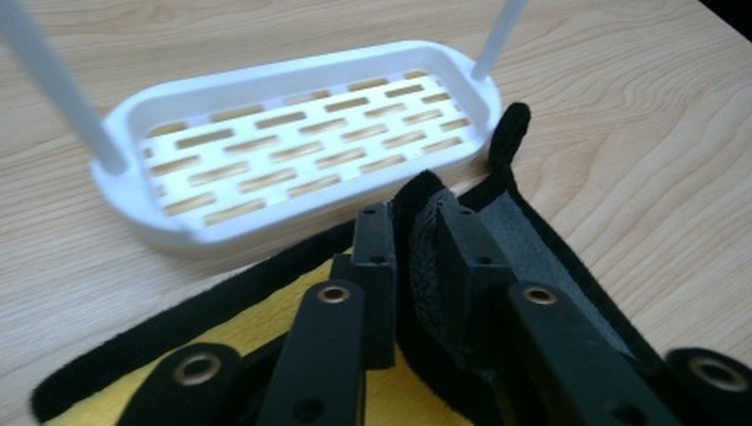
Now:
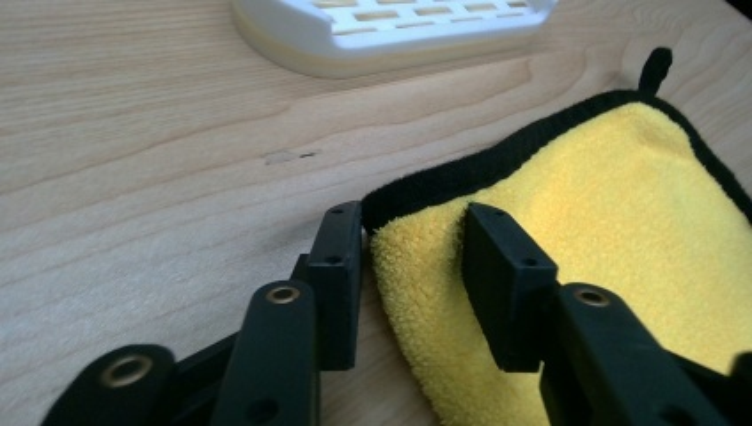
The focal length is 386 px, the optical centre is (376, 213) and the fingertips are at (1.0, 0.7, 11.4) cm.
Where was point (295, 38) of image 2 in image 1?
[158, 239]
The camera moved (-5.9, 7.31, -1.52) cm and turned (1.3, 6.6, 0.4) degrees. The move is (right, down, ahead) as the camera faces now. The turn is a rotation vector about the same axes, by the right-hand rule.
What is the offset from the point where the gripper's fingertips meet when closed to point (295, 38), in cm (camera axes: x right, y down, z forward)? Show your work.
Match in image 1: (158, 239)
Lens distortion: small
With the camera's turn undone = (158, 239) rotated by (-1.3, -6.6, -0.4) degrees = (95, 252)
Parallax in y = 252 - 38 = 214 px
Pixels from centre = 252 - 213 = 39 px
Depth = (focal length · move down - pixels from centre · move ahead) / parallax = (386 · 7.31 - 39 · (-1.52)) / 214 = (2821.66 - (-59.28)) / 214 = 2880.94 / 214 = 13.5 cm
Right of the camera = (x - centre x) · depth / focal length = (295 - 376) · 13.5 / 386 = -2.8 cm
Down from the camera = (y - centre y) · depth / focal length = (38 - 213) · 13.5 / 386 = -6.1 cm
From the fingertips = (right, down, depth) - fingertips = (-2.8, -6.1, 13.5) - (1.0, 0.7, 11.4) = (-3.8, -6.8, 2.1) cm
Between the fingers? no
